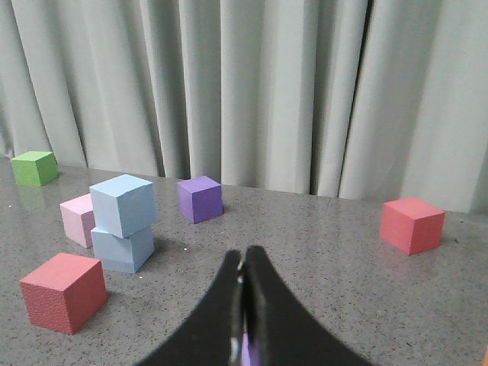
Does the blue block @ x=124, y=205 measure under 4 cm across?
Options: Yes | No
No
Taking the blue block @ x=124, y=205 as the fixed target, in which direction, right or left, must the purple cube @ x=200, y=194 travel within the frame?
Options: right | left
left
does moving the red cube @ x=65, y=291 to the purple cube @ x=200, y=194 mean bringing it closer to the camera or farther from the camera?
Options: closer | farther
farther
